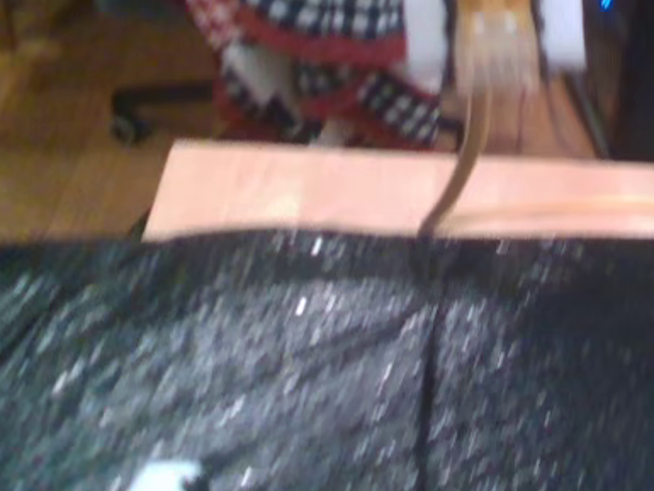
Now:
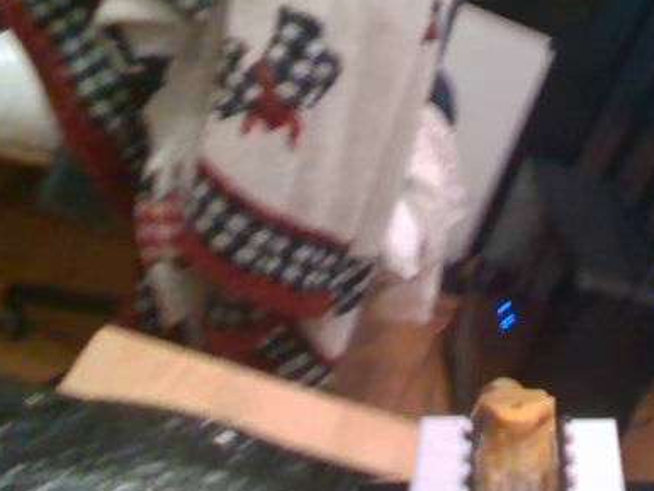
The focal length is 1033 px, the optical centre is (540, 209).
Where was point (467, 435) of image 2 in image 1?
moved
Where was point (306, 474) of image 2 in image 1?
[404, 260]
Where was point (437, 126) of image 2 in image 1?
out of view
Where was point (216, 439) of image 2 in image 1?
[303, 248]
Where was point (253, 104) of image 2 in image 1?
out of view
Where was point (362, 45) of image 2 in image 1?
out of view
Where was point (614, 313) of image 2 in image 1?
out of view
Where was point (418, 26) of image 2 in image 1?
out of view
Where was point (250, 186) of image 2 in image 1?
out of view
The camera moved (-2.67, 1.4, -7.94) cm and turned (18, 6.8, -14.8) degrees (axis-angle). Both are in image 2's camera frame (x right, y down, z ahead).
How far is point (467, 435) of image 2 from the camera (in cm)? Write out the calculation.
Match in image 1: it moved, so can't triangulate
Depth by eye ≈ 12.9 cm
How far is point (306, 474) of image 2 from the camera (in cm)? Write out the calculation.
Match in image 1: (404, 260)
Lens distortion: small
With the camera's turn undone = (404, 260) rotated by (-18, -6.8, 14.8) degrees = (211, 546)
Disparity in x = 211 - 306 = -95 px
Pixels from centre = 211 - 540 = -329 px
Depth = (focal length · move right - pixels from centre · move ahead) / disparity = (1033 · (-2.67) - (-329) · (-7.94)) / (-95) = (-2758.11 - 2612.26) / (-95) = -5370.37 / (-95) = 56.5 cm
